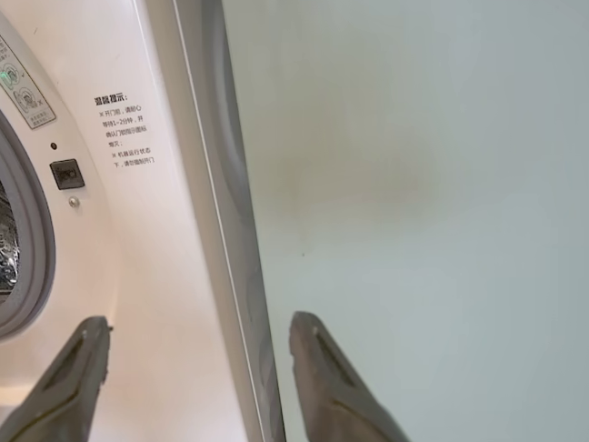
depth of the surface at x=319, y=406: 85 millimeters.
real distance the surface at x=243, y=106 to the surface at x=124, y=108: 75 millimeters.
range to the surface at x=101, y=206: 327 millimeters.
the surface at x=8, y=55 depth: 274 millimeters.
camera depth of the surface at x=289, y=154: 294 millimeters.
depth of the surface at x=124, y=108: 273 millimeters.
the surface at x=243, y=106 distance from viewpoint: 280 millimeters.
